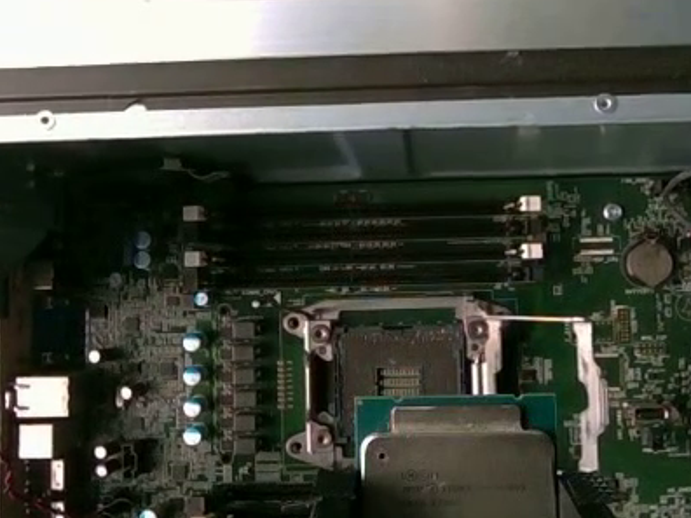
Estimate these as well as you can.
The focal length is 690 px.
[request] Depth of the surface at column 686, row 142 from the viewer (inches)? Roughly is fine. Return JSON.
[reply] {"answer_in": 9}
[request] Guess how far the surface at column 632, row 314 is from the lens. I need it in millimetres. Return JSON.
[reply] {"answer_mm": 301}
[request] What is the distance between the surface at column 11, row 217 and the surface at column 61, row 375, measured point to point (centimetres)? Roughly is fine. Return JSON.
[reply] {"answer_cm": 8}
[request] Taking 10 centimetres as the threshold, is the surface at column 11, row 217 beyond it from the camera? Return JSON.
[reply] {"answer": true}
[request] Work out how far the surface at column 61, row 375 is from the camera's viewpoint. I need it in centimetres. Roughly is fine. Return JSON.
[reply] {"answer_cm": 30}
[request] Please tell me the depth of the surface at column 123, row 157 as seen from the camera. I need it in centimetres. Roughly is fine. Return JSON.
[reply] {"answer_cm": 27}
